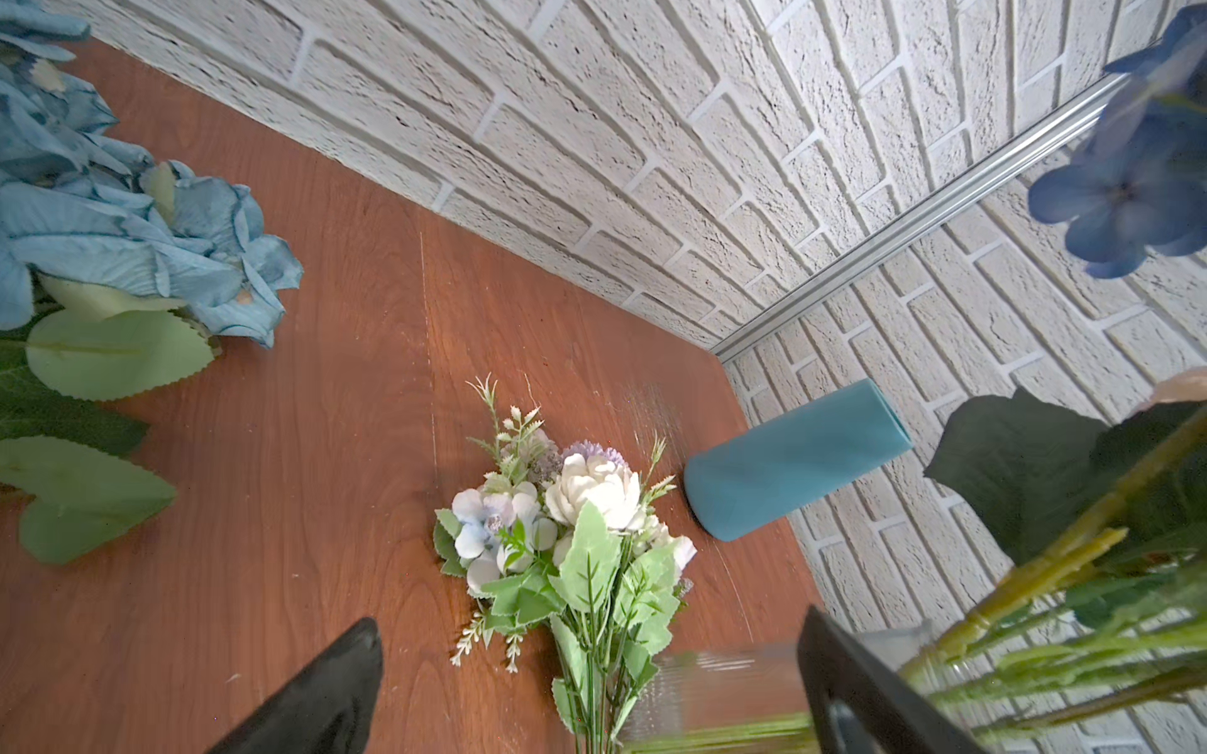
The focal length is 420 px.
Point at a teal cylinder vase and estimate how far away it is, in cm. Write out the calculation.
Position in the image: (836, 438)
Edge pixels: (691, 509), (893, 411)
Apparent size = √((893 - 691)² + (509 - 411)²) = 225 px
Real size ≈ 21.4 cm
Distance = focal length × real size / apparent size = 420 × 21.4 / 225 = 39.9 cm
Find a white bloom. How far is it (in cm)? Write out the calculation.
Position in the image: (601, 482)
Edge pixels: (549, 486), (640, 496)
Apparent size = √((640 - 549)² + (496 - 486)²) = 92 px
Real size ≈ 5.2 cm
Distance = focal length × real size / apparent size = 420 × 5.2 / 92 = 23.7 cm
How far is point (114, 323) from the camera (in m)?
0.154
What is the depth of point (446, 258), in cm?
39.7
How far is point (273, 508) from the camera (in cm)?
21.4
